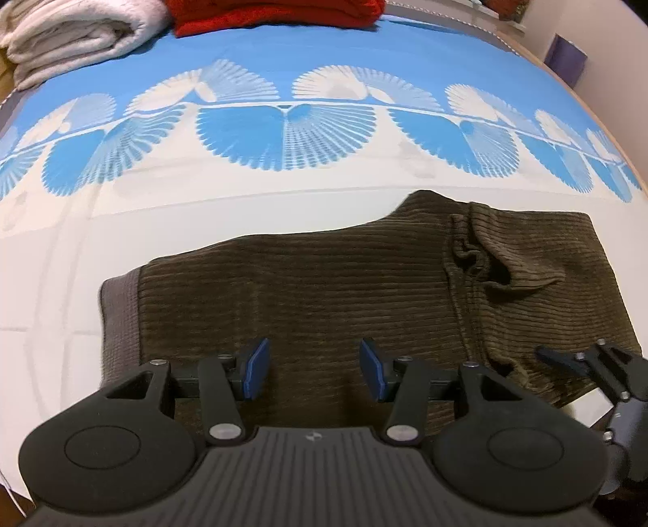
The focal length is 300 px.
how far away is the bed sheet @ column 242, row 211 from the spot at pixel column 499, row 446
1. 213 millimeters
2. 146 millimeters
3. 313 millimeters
3
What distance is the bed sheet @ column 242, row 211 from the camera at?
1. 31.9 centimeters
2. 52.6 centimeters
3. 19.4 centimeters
1
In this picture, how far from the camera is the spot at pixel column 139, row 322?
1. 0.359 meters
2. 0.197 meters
2
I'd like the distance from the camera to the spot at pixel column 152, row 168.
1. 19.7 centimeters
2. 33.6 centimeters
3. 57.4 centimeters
2
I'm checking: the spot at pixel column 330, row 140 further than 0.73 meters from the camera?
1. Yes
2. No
2
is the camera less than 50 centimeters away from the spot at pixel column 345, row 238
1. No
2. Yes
2
